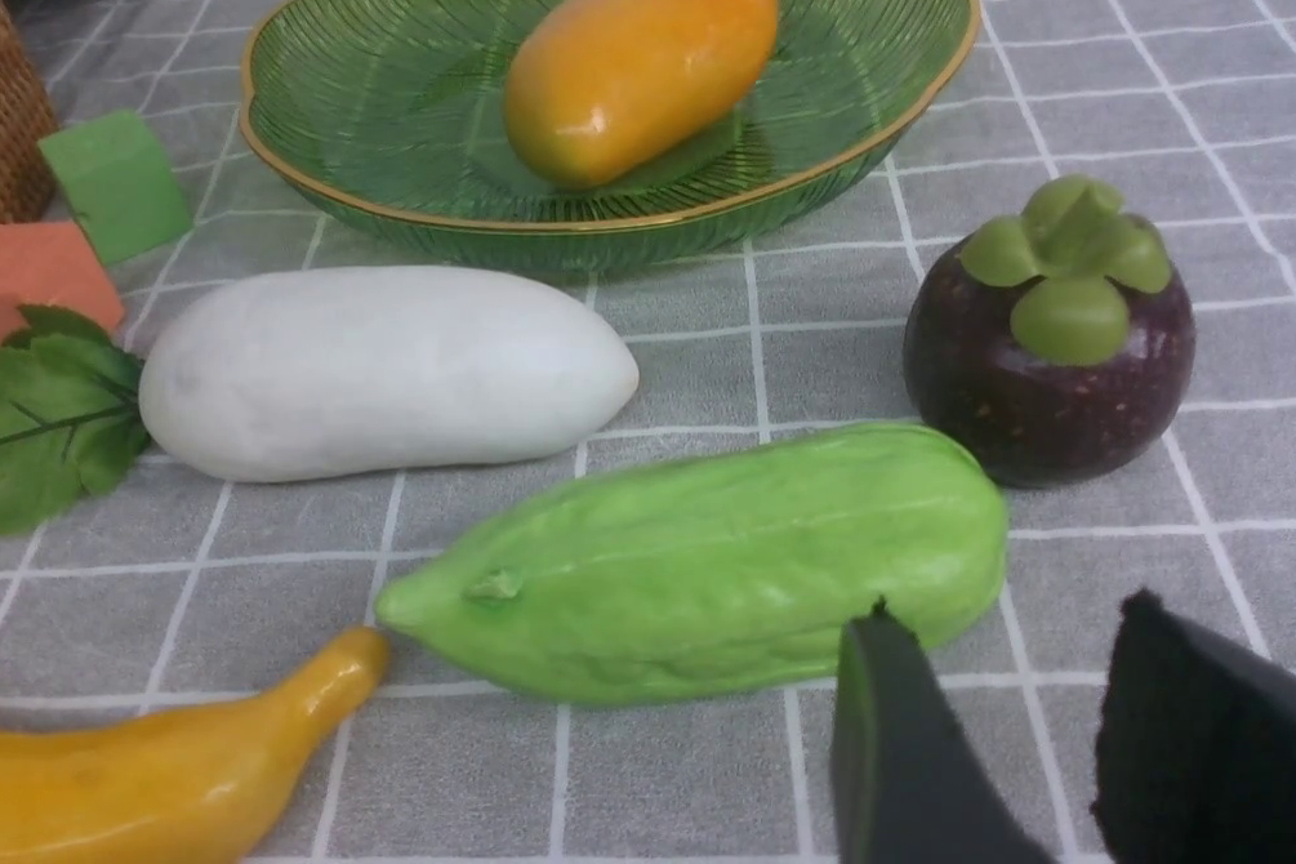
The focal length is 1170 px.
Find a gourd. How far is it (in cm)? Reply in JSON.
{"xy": [709, 569], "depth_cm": 22.6}
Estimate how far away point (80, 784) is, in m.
0.220
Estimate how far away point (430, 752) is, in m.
0.252
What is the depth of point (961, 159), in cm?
38.6
